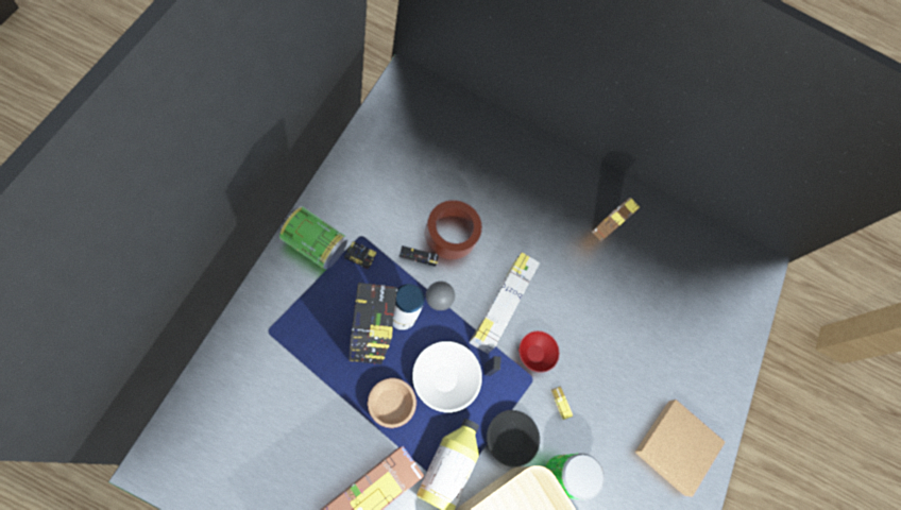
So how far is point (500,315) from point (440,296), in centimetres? About 12.0 cm.
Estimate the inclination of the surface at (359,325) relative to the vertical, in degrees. About 90 deg.
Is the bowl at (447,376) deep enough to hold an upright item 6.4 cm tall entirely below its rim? No.
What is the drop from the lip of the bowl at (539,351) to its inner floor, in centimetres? About 2.4 cm.
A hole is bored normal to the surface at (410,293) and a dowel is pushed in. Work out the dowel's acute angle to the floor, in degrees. About 90 deg.
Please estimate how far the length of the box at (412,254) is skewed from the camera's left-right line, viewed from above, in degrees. About 12 deg.
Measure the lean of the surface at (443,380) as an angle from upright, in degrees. About 90 deg.
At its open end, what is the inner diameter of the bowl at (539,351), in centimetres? About 7.8 cm.
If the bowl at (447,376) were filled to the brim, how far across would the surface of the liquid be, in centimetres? About 12.1 cm.
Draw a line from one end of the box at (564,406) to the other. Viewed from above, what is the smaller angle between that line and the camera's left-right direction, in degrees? About 70 deg.
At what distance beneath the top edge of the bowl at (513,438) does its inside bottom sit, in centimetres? About 2.0 cm.
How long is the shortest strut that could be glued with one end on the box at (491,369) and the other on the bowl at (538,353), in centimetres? About 5.2 cm.
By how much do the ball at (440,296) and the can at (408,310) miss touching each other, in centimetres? About 2.5 cm.
